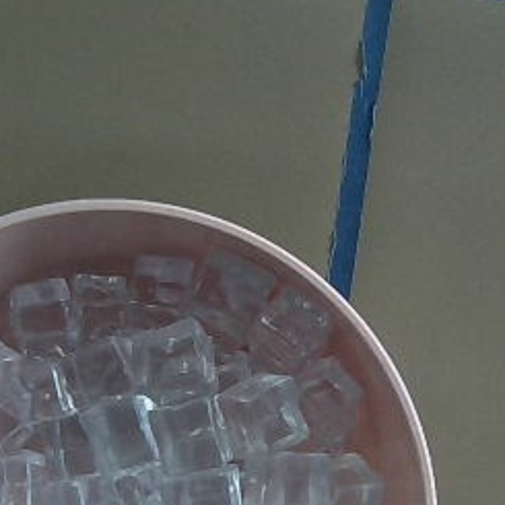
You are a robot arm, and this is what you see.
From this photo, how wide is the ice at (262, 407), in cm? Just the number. 2.6
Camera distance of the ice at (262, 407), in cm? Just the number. 33.1
